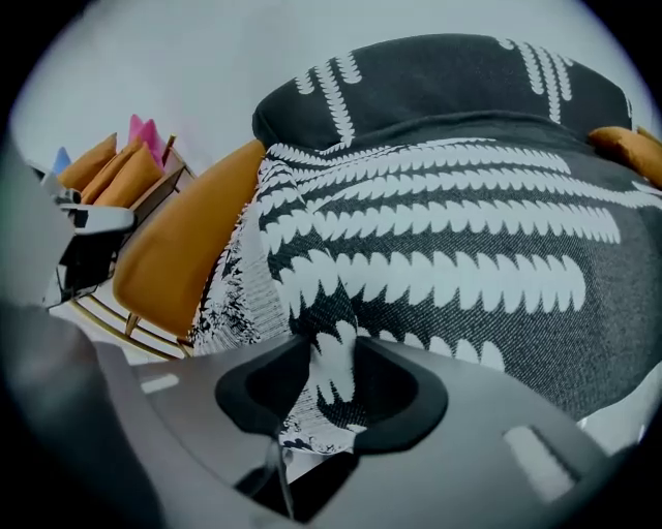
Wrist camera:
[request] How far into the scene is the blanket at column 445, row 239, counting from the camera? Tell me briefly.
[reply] Maybe 10.6 centimetres.
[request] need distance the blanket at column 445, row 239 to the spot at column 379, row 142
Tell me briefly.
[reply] Around 38.0 centimetres.
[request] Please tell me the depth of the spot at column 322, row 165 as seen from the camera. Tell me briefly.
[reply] Roughly 40.1 centimetres.
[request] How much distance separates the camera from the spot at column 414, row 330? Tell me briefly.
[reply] 8.3 centimetres or so.
